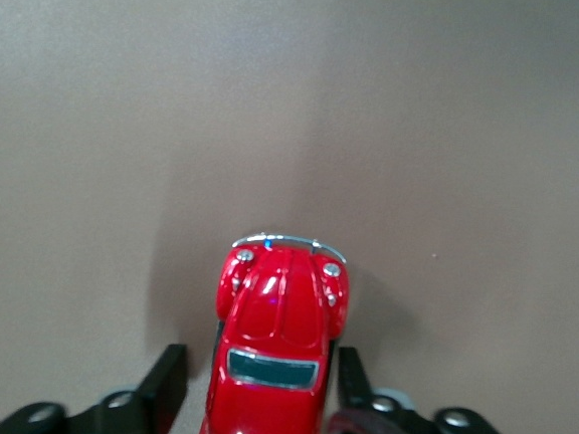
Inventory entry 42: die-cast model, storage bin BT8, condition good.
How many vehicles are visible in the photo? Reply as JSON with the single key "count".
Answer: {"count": 1}
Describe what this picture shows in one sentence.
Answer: A shiny red toy car sits between two black gripper fingers above a plain greyish-beige surface.
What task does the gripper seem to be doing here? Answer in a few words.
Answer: Grasping a small object
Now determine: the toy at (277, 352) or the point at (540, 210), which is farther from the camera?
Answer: the point at (540, 210)
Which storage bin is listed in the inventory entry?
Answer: The listed storage bin is BT8.
